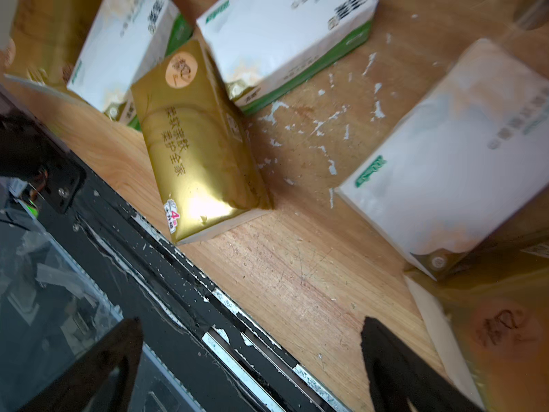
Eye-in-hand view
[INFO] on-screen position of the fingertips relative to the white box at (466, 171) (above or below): Below
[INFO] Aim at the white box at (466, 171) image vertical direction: Up
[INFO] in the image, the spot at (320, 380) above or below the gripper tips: Below
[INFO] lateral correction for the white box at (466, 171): Right
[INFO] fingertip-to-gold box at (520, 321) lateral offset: 6 inches to the right
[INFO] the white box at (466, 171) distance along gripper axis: 3 inches
